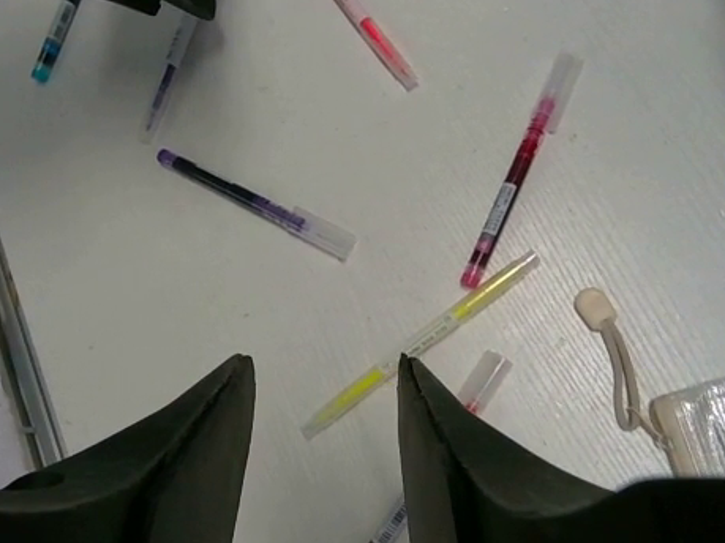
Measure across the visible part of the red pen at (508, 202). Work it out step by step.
True size ≈ 14.5 cm
Edge pixels: (471, 288), (573, 55)
Size in pixels = sqrt((573 - 471)^2 + (288 - 55)^2) = 254 px
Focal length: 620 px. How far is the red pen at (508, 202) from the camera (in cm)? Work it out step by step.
Distance from the camera = focal length * true size / size in pixels = 620 * 14.5 / 254 = 35.4 cm
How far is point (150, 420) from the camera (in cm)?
10.2
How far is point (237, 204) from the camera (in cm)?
37.4
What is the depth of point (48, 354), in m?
0.385
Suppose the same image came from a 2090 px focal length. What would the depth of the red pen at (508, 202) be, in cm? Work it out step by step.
Distance from the camera = focal length * true size / size in pixels = 2090 * 14.5 / 254 = 119.3 cm
